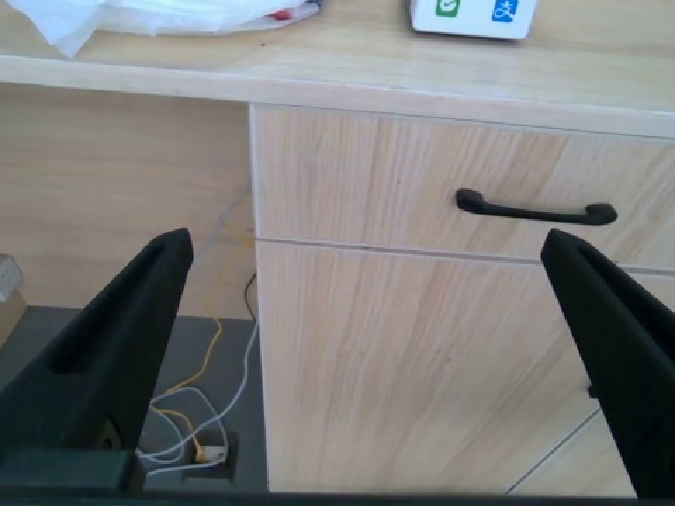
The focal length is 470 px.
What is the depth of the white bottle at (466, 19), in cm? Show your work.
Real size ≈ 9.2 cm
Edges: (412, 19), (530, 19)
Size in the image = 530 − 412 = 118 px
Depth = focal length × real size / size in the image = 470 × 9.2 / 118 = 36.6 cm
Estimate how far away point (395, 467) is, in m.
0.792
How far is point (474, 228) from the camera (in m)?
0.388
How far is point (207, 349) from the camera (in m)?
1.272
